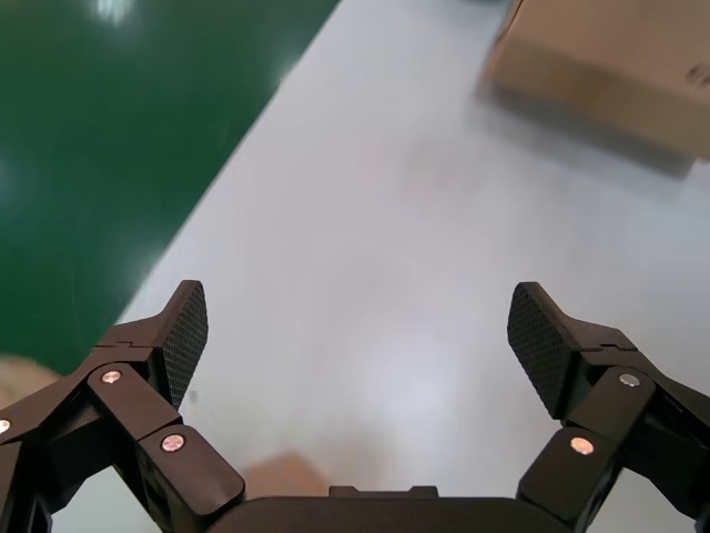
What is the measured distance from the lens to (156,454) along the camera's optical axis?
0.080 meters

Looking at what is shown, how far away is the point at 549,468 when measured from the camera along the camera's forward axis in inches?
3.14

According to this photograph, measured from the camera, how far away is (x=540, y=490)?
0.247ft

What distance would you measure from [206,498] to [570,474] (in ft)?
0.189

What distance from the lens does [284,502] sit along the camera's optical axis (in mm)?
71

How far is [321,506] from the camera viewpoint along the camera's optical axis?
7.0 centimetres

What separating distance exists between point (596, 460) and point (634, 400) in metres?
0.023

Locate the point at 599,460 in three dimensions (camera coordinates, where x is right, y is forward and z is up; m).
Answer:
(0.041, 0.082, -0.032)

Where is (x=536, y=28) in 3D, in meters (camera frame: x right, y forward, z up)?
(0.127, 0.346, 0.167)

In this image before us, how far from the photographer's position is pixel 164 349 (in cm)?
11.7

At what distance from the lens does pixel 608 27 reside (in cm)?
35.0

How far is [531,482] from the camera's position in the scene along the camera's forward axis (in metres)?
0.077

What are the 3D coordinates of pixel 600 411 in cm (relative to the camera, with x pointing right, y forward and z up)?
(4.7, 9.5, -2.8)

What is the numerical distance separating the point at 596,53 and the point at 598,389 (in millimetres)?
318

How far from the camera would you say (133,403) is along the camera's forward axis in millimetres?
94
